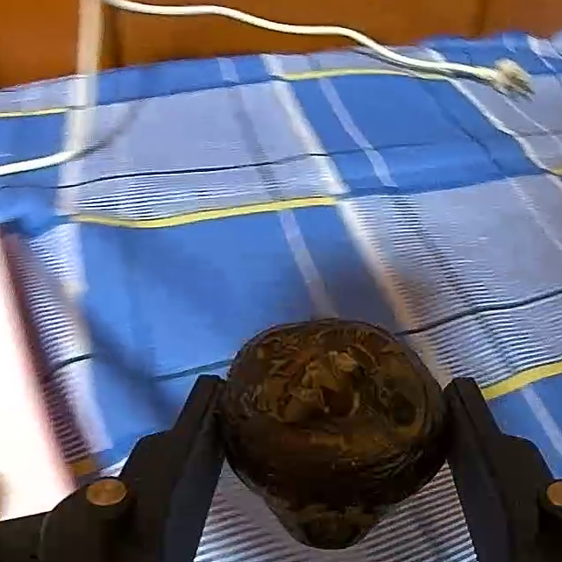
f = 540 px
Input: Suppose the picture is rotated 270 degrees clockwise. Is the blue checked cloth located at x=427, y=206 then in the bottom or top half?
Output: Top.
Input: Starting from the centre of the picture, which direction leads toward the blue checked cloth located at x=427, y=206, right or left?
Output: Right.
